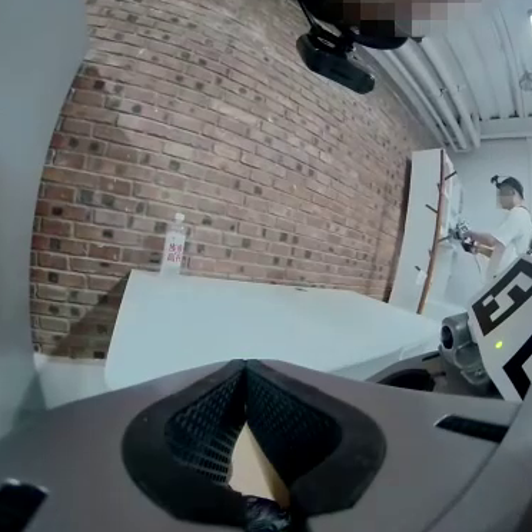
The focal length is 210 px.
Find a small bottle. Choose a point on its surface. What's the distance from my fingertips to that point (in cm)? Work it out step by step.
Where the fingertips would meet: at (254, 357), depth ≈ 11.0 cm
Small bottle: at (173, 248), depth ≈ 67.4 cm
Forward = object depth - fingertip depth = 67.4 - 11.0 = 56.4 cm
Right of the fingertips ≈ -21.8 cm
Down from the fingertips ≈ -8.5 cm
Distance = sqrt(forward^2 + right^2 + down^2) = sqrt(56.4^2 + (-21.8)^2 + (-8.5)^2) = 61.1 cm
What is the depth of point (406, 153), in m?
1.43
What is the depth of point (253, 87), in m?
0.80
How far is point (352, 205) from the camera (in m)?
1.18
